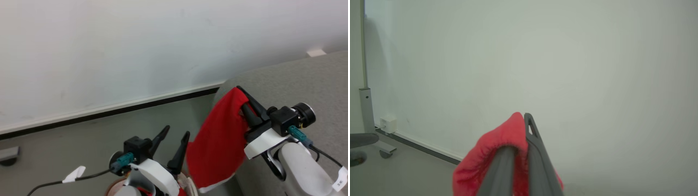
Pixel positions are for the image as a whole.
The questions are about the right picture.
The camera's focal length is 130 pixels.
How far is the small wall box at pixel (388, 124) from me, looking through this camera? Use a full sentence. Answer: The camera is separated from the small wall box at pixel (388, 124) by 799 millimeters.
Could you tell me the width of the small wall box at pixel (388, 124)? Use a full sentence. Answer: Side to side, the width of the small wall box at pixel (388, 124) is about 98 millimeters.
